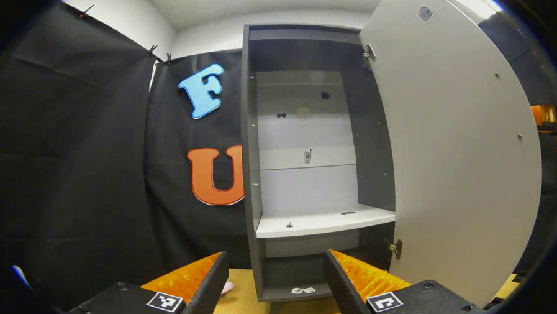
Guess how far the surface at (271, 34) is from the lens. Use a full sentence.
Seen from the camera, the surface at (271, 34) lies at a depth of 460 mm.
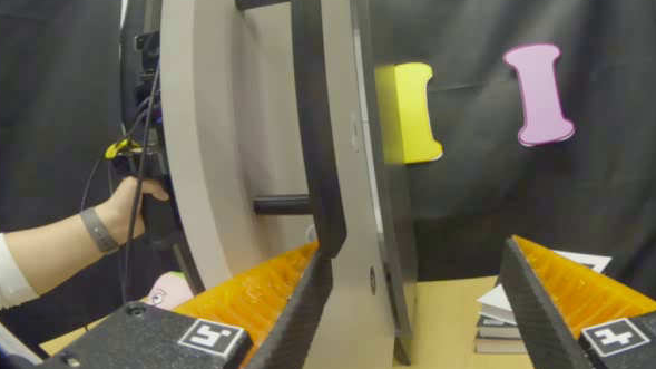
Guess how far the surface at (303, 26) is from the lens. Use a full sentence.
Seen from the camera, the surface at (303, 26) lies at a depth of 121 mm.
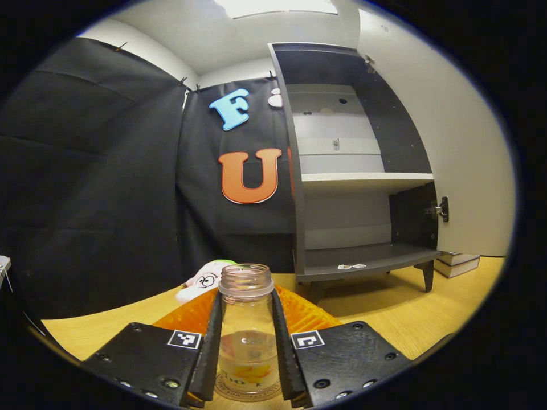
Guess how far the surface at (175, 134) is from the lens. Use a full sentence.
Seen from the camera, the surface at (175, 134) lies at a depth of 812 mm.
